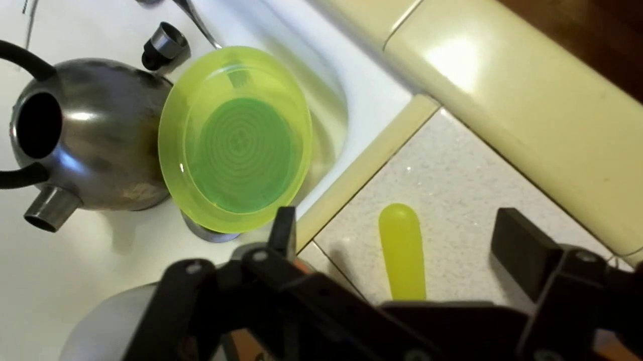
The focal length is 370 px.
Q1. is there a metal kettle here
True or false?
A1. True

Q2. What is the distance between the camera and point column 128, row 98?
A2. 42.5 centimeters

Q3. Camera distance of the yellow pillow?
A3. Not in this picture

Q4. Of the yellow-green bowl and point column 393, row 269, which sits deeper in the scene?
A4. The yellow-green bowl

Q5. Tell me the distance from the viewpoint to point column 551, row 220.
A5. 17.9 centimeters

